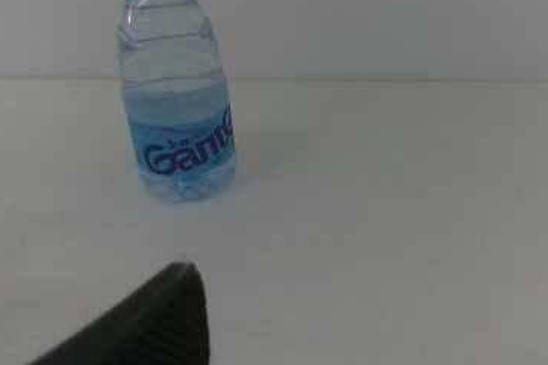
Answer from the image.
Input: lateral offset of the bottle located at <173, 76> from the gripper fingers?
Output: left by 5.3 in
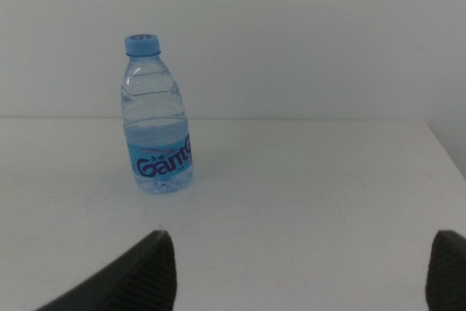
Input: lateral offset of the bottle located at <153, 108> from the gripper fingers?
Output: left by 5.3 in
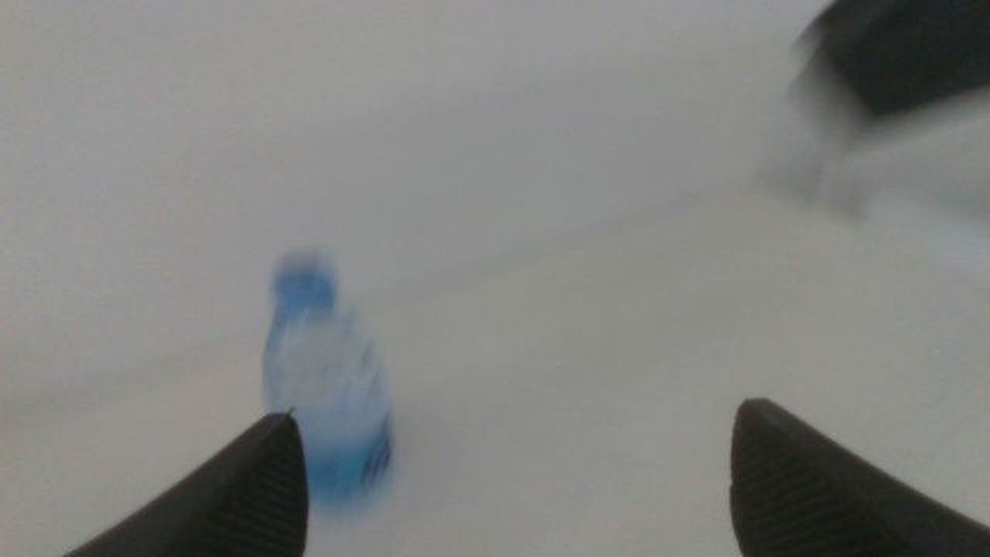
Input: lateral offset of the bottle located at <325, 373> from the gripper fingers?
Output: left by 3.6 in
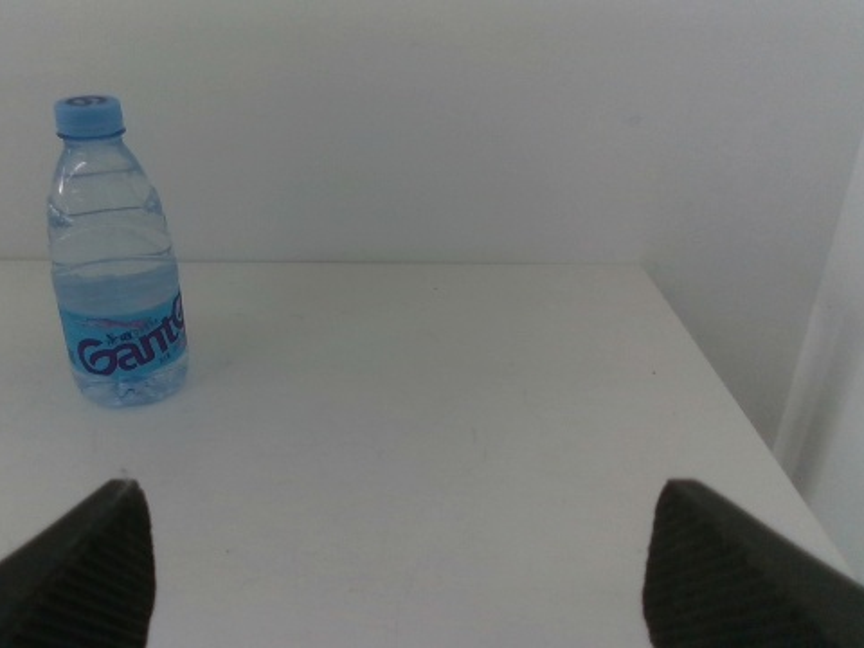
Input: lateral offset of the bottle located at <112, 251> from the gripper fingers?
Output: left by 5.2 in
